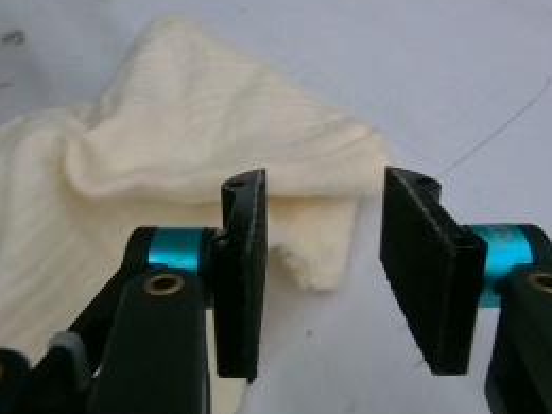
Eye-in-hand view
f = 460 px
Prompt: Find the distance between the surface at (463, 298) and the camera.
Response: 0.075 m

Prompt: Find the distance between the surface at (391, 332) and the camera.
Response: 0.186 m

Prompt: Find the distance between the surface at (419, 113) and the camera.
Response: 0.250 m

Prompt: Find the distance between the surface at (328, 168) and the camera.
Response: 0.205 m

Prompt: Find the distance between the surface at (255, 226) and the camera.
Response: 0.085 m

Prompt: Find the distance between the surface at (446, 177) and the camera.
Response: 0.224 m

Prompt: Depth estimate for the surface at (398, 410), please.
Response: 0.170 m

